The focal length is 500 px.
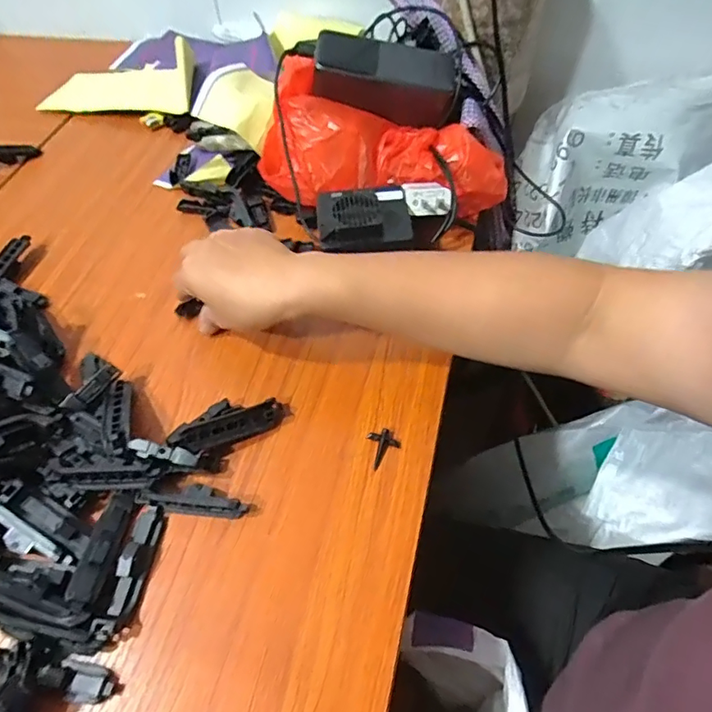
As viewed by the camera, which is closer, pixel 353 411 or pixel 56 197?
pixel 353 411

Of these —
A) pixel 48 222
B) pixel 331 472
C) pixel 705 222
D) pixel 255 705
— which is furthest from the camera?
pixel 48 222

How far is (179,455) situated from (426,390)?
0.591 ft

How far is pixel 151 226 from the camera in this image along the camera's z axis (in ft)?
1.63

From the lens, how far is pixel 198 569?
1.019ft

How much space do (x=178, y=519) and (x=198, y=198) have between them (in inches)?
12.61

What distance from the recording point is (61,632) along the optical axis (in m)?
0.28

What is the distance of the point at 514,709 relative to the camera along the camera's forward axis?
1.206 feet

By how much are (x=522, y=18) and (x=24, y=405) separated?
54.4 cm

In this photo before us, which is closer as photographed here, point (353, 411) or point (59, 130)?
point (353, 411)

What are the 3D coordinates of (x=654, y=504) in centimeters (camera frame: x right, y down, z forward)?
(33.7, 16.7, 56.8)

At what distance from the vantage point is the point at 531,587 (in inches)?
18.12

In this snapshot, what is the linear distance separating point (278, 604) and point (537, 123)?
619 mm

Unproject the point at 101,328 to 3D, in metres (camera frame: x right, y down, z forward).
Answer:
(-0.215, -0.023, 0.425)

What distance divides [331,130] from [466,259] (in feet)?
0.70

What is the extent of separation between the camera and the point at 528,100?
2.061 feet

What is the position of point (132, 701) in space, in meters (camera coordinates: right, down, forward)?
(-0.122, 0.189, 0.275)

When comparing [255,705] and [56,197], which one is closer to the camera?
[255,705]

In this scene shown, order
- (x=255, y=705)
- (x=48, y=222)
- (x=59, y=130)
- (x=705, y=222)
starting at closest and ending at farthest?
(x=255, y=705) < (x=705, y=222) < (x=48, y=222) < (x=59, y=130)

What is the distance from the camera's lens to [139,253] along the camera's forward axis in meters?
0.48

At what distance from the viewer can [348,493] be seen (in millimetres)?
334

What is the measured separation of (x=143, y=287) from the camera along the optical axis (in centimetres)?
45.2

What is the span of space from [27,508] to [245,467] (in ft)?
0.44
